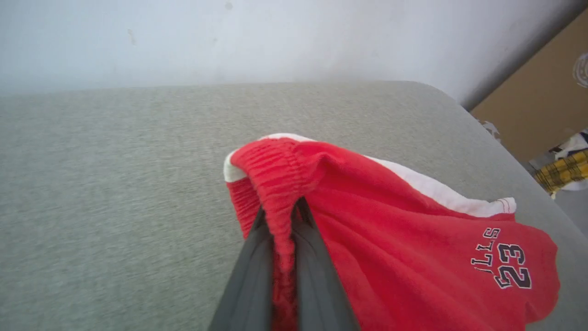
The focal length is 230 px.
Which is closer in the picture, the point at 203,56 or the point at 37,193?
the point at 37,193

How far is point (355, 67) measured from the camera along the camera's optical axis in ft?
1.512

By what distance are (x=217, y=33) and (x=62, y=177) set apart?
259 mm

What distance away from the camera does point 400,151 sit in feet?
0.903

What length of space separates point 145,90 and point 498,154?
51.3 centimetres

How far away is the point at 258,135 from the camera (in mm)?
228

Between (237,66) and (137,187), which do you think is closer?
(137,187)

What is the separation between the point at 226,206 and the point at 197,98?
139 mm

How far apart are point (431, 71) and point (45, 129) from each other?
69.3 centimetres

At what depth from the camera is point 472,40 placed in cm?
51.5

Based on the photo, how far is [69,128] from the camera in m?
0.180

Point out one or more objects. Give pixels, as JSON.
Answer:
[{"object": "garment", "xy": [390, 239]}]

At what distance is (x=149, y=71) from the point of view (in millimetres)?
328

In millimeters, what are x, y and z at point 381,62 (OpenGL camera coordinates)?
(188, 203, -474)

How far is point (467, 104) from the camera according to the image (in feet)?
2.555

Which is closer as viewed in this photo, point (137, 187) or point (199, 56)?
point (137, 187)

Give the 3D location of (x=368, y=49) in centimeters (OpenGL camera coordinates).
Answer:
(14.5, 20.9, -43.4)

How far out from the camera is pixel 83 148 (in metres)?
0.170
